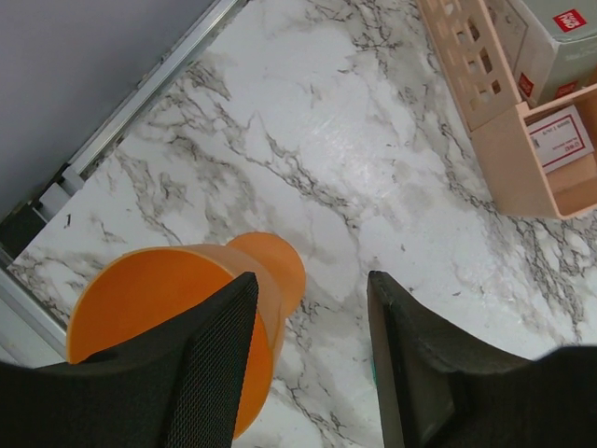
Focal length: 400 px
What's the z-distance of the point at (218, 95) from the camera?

Maybe 0.323 meters.

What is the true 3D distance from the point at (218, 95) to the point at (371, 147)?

0.126 meters

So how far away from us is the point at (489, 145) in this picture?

0.266 meters, roughly.

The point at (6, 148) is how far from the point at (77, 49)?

I get 0.093 meters.

